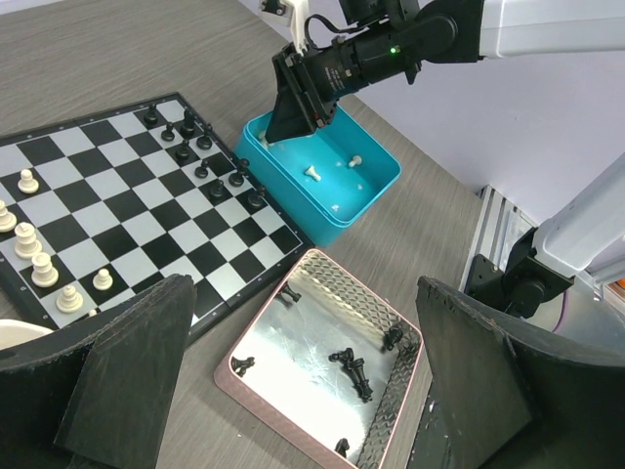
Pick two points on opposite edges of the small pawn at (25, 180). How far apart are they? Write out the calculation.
Physical span ≈ 2.1 cm
Opposite edges: (20, 173), (33, 192)
Span in pixels = √((33 - 20)² + (192 - 173)²) = 23 px
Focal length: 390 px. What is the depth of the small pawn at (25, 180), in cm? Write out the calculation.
Depth = focal length · physical span / span in pixels = 390 · 2.1 / 23 = 35.6 cm
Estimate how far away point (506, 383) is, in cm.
8.2
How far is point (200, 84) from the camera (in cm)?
56.2
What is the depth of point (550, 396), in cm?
6.8
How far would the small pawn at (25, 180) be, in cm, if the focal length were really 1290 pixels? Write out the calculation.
Depth = focal length · physical span / span in pixels = 1290 · 2.1 / 23 = 117.8 cm
